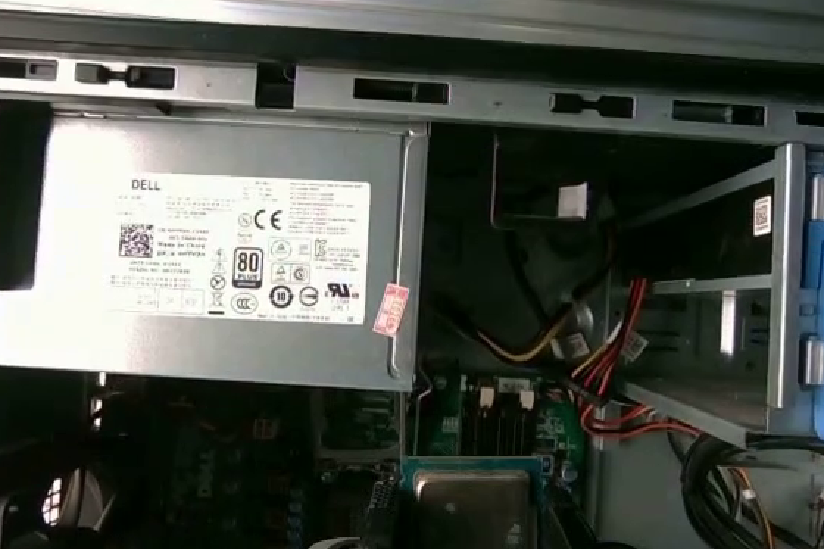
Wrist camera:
- the grey power-supply box depth value: 17.3 cm.
- the grey power-supply box aperture needed: 7.8 cm.
- length of the grey power-supply box: 11.4 cm.
